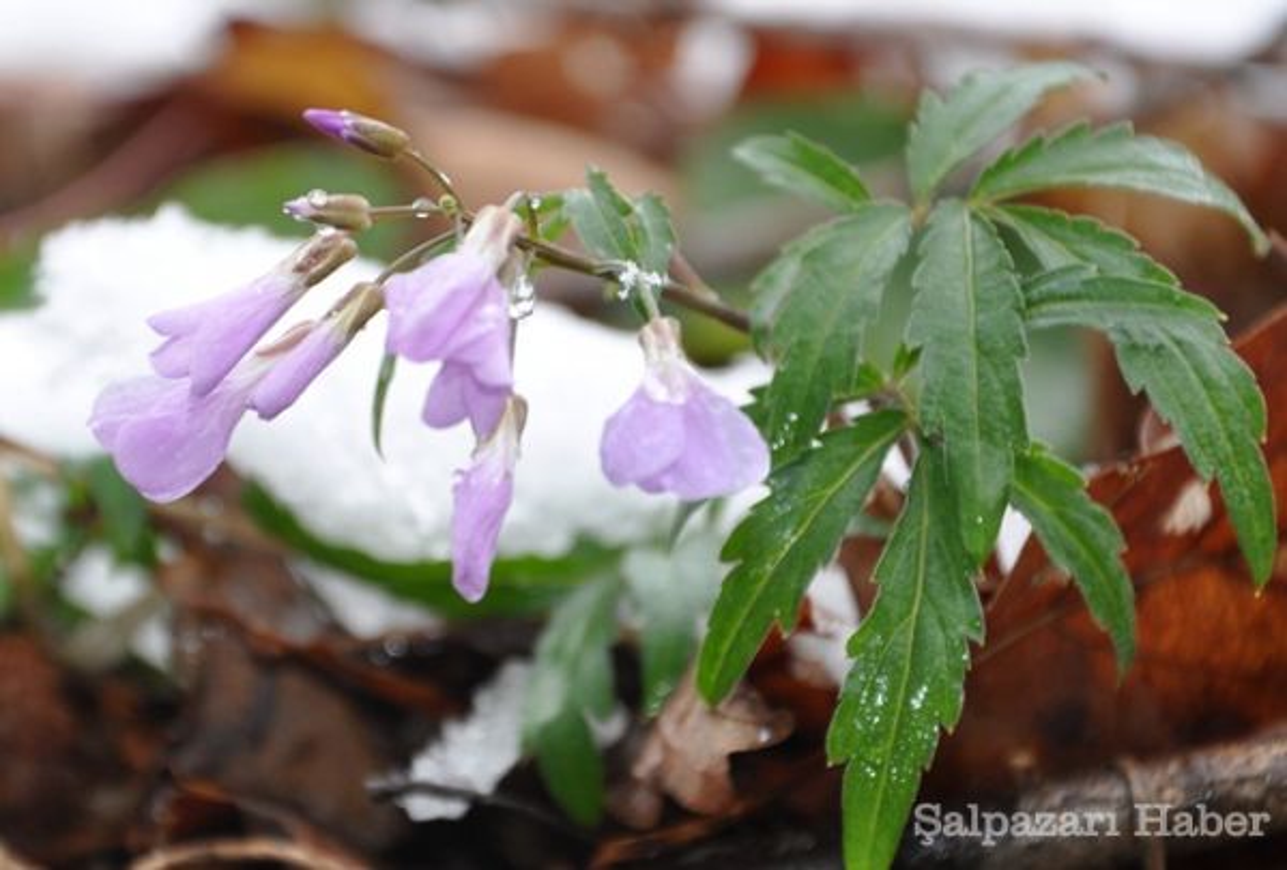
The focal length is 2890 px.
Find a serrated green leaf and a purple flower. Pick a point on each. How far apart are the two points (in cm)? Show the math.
Serrated green leaf: pixel (972, 364), depth ≈ 23.6 cm
Purple flower: pixel (460, 323), depth ≈ 21.5 cm
Offset across the image ≈ 4.1 cm
Depth offset = 23.6 - 21.5 = 2.1 cm
Straight-line distance = sqrt(offset across the image^2 + depth offset^2) = sqrt(4.1^2 + 2.1^2) = 4.6 cm
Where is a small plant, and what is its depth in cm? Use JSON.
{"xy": [798, 407], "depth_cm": 24.1}
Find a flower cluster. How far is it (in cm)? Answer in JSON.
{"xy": [420, 329], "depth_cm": 21.3}
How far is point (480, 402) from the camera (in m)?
0.219
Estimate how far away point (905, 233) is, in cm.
25.1
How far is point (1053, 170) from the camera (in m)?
0.256
